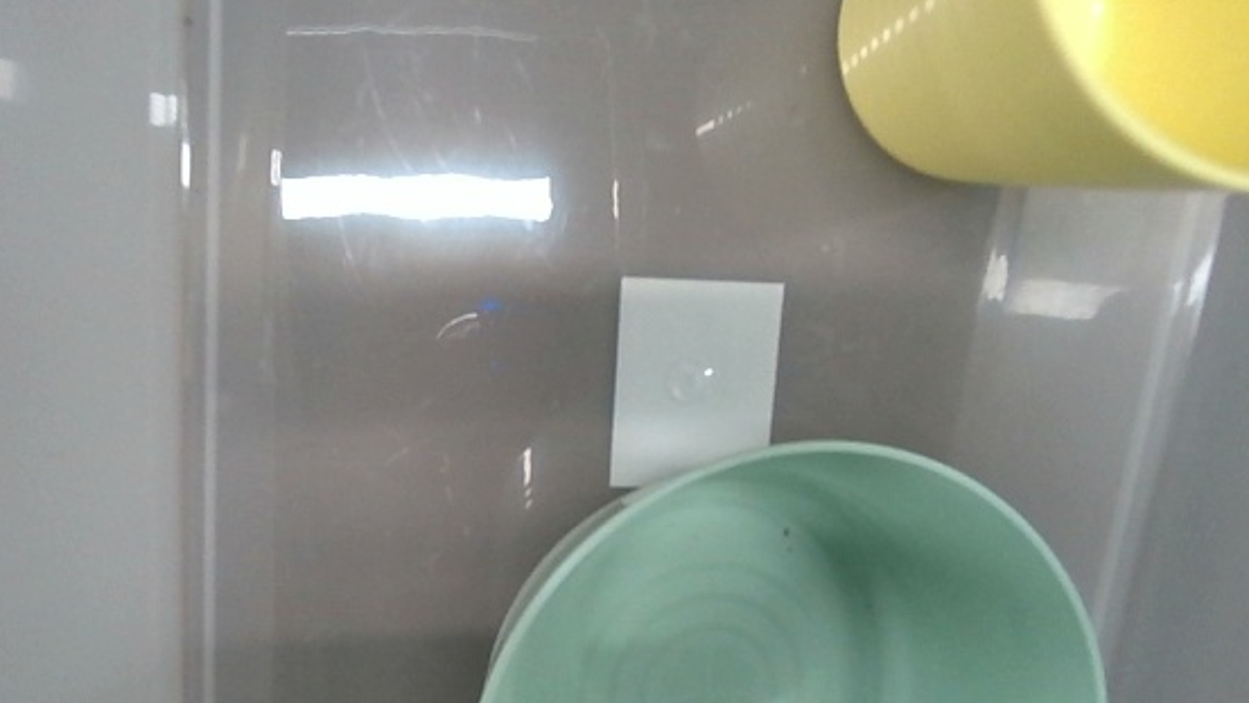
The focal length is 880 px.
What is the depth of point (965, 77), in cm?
12.9
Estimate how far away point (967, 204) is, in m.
0.188
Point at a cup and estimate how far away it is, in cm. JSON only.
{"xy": [1037, 46], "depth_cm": 10.8}
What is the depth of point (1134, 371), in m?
0.196
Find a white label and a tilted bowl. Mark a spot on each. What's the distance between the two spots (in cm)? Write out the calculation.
White label: at (699, 378), depth ≈ 19.3 cm
Tilted bowl: at (823, 701), depth ≈ 19.7 cm
Gap in the image plane ≈ 7.8 cm
Depth gap = 19.7 - 19.3 = 0.4 cm
Total distance = √(gap in the image plane² + depth gap²) = √(7.8² + 0.4²) = 7.8 cm
